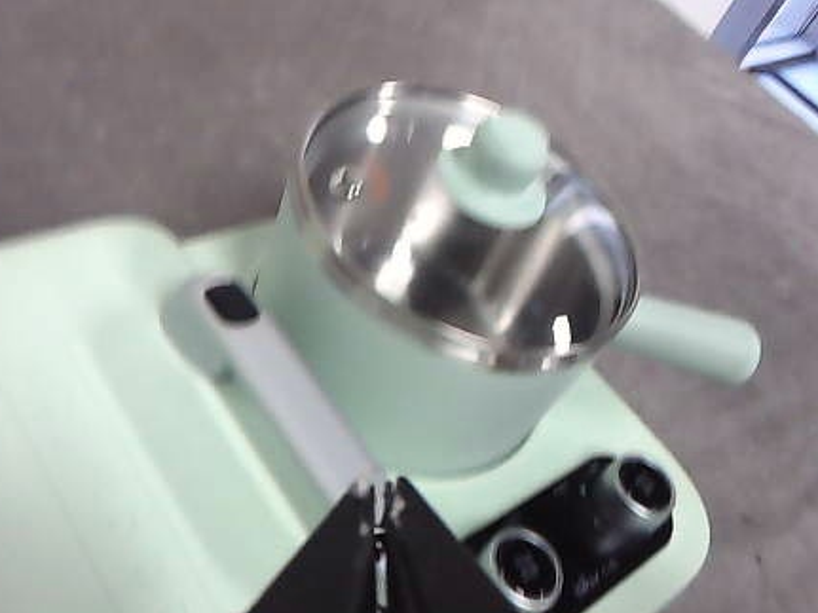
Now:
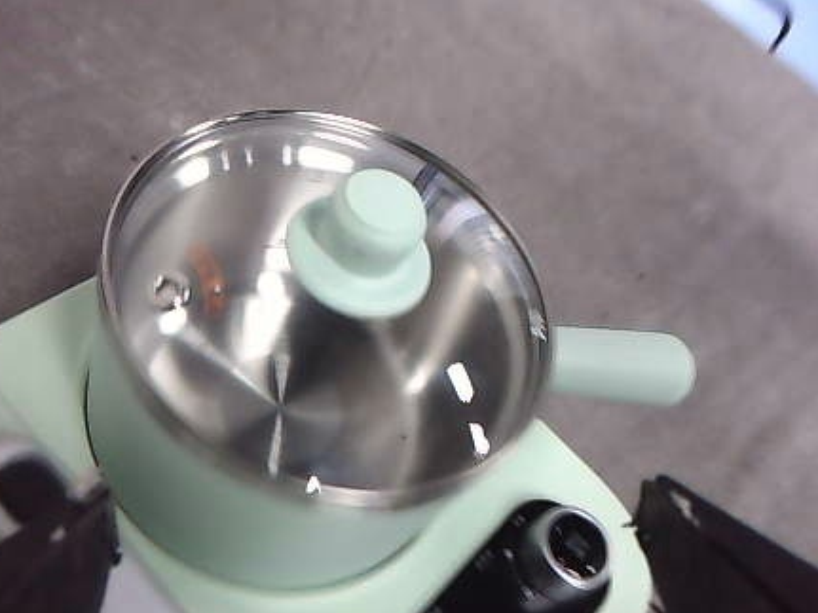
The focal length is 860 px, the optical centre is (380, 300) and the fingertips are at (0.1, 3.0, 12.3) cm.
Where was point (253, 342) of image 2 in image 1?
[403, 238]
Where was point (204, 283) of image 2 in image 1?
[371, 192]
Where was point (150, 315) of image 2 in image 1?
[330, 201]
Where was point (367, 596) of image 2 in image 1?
[465, 490]
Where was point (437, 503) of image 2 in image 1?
[533, 401]
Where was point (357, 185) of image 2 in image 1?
[499, 121]
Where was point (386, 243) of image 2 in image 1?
[517, 164]
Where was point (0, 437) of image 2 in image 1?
[206, 276]
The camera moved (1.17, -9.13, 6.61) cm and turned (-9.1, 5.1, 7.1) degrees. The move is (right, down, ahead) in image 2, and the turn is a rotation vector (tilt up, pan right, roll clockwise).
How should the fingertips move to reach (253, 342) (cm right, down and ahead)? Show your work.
In image 1: (403, 238)
Lens distortion: small
Corrected for the turn = (403, 238) rotated by (9.1, -5.1, -7.1) degrees = (309, 100)
Parallax in y = 100 - 342 = -242 px
Pixels from centre = 100 - 300 = -200 px
Depth = (focal length * move down - pixels from centre * move ahead) / parallax = (860 * (-9.13) - (-200) * 6.61) / (-242) = (-7851.8 - (-1322)) / (-242) = -6529.8 / (-242) = 27.0 cm
Right of the camera = (x - centre x) * depth / focal length = (253 - 380) * 27.0 / 860 = -4.0 cm
Down from the camera = (y - centre y) * depth / focal length = (342 - 300) * 27.0 / 860 = 1.3 cm
Offset = (right, down, depth) - fingertips = (-4.0, 1.3, 27.0) - (0.1, 3.0, 12.3) = (-4.1, -1.7, 14.7) cm
Between the fingers? no
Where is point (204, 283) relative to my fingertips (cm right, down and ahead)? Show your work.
In image 1: (371, 192)
Lens distortion: small
Corrected for the turn = (371, 192) rotated by (9.1, -5.1, -7.1) degrees = (270, 55)
Parallax in y = 55 - 283 = -228 px
Pixels from centre = 55 - 300 = -245 px
Depth = (focal length * move down - pixels from centre * move ahead) / parallax = (860 * (-9.13) - (-245) * 6.61) / (-228) = (-7851.8 - (-1619.45)) / (-228) = -6232.35 / (-228) = 27.3 cm
Right of the camera = (x - centre x) * depth / focal length = (204 - 380) * 27.3 / 860 = -5.6 cm
Down from the camera = (y - centre y) * depth / focal length = (283 - 300) * 27.3 / 860 = -0.5 cm
Offset = (right, down, depth) - fingertips = (-5.6, -0.5, 27.3) - (0.1, 3.0, 12.3) = (-5.7, -3.5, 15.0) cm
Between the fingers? no
